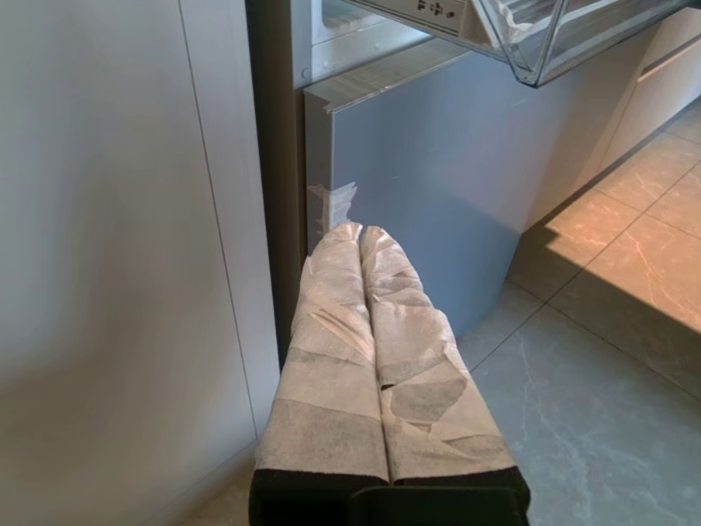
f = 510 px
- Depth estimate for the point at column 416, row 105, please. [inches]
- 24.1 inches
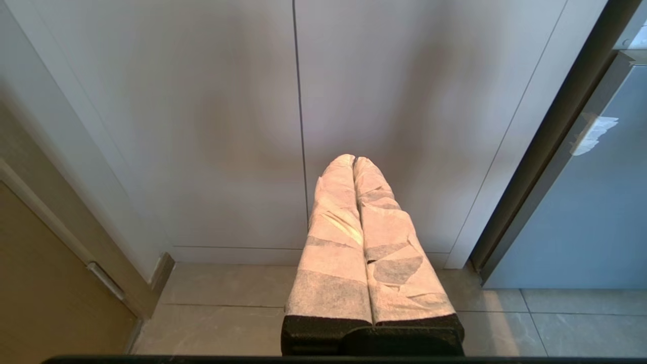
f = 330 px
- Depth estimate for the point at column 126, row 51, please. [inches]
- 25.0 inches
